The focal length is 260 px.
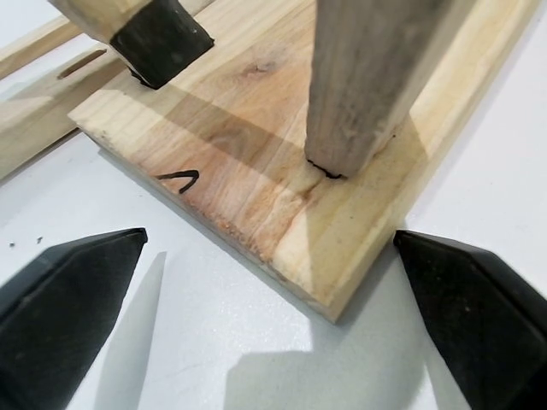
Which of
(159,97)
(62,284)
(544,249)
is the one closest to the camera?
(62,284)

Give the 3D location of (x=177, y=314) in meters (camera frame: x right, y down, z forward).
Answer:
(-0.035, 0.035, 0.097)

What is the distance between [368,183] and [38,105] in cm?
17.5

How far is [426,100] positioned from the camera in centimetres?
9.6

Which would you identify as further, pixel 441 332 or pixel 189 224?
pixel 189 224

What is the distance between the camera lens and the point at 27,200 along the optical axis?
0.14 m

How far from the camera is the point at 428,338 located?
0.273 feet

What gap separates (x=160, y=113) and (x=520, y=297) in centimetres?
14.0

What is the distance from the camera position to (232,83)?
122 millimetres

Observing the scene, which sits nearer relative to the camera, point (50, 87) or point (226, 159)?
point (226, 159)

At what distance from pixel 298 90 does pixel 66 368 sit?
121 millimetres

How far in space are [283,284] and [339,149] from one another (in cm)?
4.8

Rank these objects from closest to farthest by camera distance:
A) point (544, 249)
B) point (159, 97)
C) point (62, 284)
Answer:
point (62, 284), point (544, 249), point (159, 97)

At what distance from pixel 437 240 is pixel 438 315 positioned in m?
0.02

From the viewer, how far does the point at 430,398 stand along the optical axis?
75 mm

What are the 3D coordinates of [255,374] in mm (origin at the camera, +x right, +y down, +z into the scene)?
(-6, 50, 84)

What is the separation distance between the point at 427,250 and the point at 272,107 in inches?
3.17

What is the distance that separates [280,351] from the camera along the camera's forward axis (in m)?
0.09

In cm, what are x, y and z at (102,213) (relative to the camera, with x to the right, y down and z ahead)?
(-8.3, -0.3, 12.6)

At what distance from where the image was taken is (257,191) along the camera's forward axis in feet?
0.30

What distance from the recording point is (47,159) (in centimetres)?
14.9

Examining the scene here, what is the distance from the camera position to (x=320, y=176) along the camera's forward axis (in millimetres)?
89
